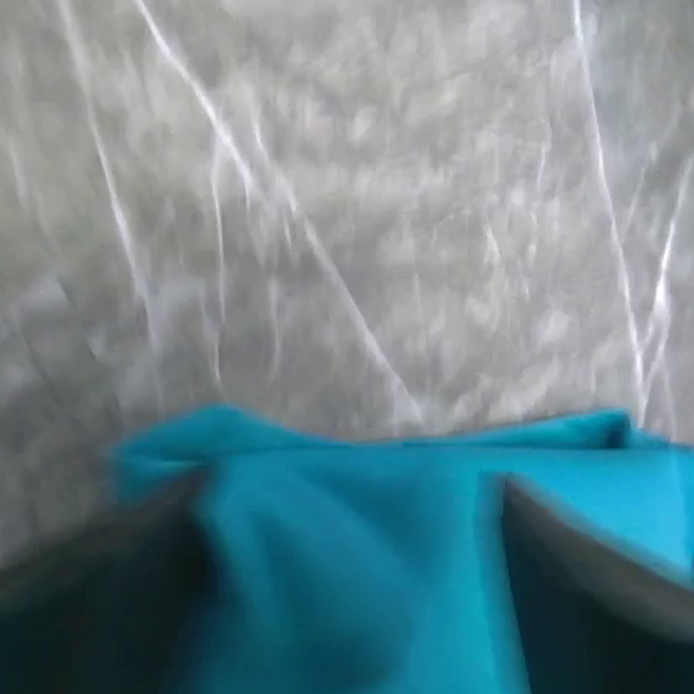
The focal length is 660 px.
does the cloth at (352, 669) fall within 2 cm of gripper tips No
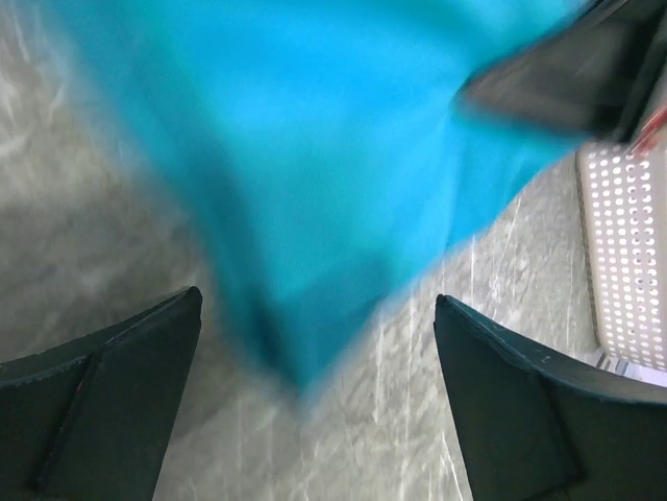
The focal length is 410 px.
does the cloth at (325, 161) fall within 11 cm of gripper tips Yes
